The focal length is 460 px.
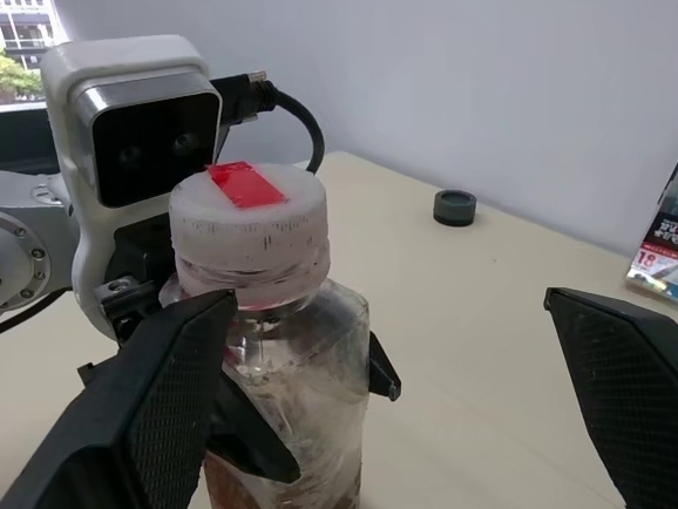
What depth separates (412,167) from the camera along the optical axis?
89.3 cm

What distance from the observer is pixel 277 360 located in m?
0.125

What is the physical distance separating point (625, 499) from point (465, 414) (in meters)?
0.336

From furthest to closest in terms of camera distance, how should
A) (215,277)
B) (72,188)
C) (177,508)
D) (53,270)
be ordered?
(53,270)
(72,188)
(215,277)
(177,508)

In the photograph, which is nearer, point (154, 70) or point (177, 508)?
point (177, 508)

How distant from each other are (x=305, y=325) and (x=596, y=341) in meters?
0.074

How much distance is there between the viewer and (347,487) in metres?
0.175

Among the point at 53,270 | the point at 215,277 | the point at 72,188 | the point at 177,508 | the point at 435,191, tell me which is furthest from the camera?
the point at 435,191

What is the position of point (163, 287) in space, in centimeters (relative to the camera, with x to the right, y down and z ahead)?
(-6.0, 1.1, 15.8)

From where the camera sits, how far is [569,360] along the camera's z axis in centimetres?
9.3

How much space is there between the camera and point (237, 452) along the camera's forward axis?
0.134 m

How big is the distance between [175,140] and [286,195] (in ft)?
0.177

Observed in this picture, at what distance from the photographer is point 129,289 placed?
0.156 m

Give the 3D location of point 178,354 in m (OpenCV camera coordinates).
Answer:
(-0.025, 0.016, 0.071)

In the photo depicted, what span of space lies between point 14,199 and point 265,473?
17.8cm

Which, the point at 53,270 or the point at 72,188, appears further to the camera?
the point at 53,270

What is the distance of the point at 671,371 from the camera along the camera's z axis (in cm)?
6.5

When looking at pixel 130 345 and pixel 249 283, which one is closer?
pixel 130 345

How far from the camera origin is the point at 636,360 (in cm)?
7.2

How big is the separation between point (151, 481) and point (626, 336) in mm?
75

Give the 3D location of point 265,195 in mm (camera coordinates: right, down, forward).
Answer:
(-19, -15, 118)

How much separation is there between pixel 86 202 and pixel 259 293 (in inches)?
3.29

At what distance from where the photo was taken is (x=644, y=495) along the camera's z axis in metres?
0.069
